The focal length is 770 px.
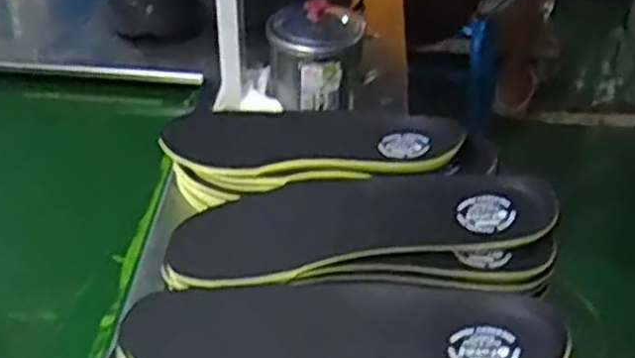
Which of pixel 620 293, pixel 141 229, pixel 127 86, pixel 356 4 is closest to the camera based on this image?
pixel 141 229

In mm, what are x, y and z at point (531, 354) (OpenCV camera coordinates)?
(127, 104, 454)

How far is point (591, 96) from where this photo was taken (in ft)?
6.963

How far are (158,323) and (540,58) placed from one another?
65.88 inches

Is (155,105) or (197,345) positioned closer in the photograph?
(197,345)

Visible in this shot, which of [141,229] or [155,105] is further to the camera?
[155,105]

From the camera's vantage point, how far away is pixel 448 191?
584 mm

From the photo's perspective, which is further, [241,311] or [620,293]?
[620,293]

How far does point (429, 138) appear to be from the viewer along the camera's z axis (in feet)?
2.061

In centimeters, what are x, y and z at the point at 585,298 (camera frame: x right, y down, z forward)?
(51.2, 22.9, 145.6)

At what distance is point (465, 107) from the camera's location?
1656 millimetres

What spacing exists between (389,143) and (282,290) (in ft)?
0.521

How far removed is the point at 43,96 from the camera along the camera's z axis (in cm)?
87.0

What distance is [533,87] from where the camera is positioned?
80.13 inches

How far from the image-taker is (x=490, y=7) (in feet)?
4.708

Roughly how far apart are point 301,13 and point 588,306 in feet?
3.087

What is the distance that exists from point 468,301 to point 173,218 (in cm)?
31.0

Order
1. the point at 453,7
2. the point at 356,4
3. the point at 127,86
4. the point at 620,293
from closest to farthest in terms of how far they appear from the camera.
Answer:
the point at 127,86, the point at 356,4, the point at 620,293, the point at 453,7

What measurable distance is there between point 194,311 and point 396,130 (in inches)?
8.79

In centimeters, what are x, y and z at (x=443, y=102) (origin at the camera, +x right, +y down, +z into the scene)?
(27.1, -16.4, 165.5)

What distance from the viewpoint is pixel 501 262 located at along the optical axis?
1.803ft

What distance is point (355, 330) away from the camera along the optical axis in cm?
51.4

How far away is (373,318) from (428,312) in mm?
38
